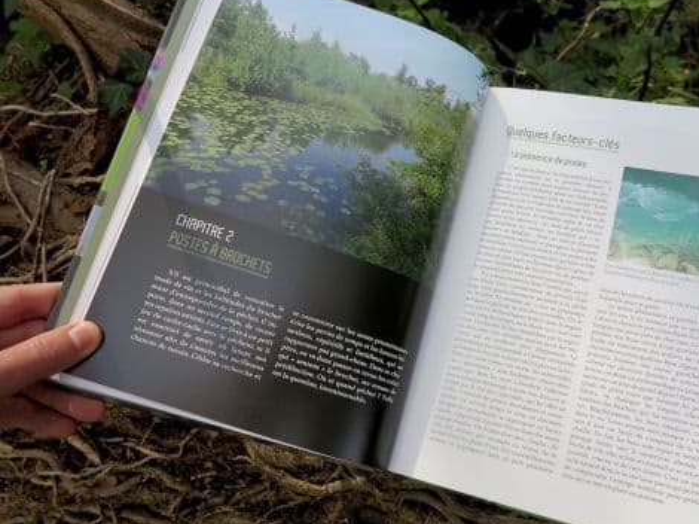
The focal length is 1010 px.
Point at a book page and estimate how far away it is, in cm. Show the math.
Pixel: (284, 222)
Opposite edges: (213, 423), (360, 8)
Size in the image = √((360 − 213)² + (423 − 8)²) = 440 px
True size ≈ 23.5 cm
Distance from the camera = focal length × true size ÷ size in the image = 1010 × 23.5 ÷ 440 = 53.9 cm
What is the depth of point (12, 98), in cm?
69.4
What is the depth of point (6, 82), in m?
0.698
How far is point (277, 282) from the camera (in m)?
0.532
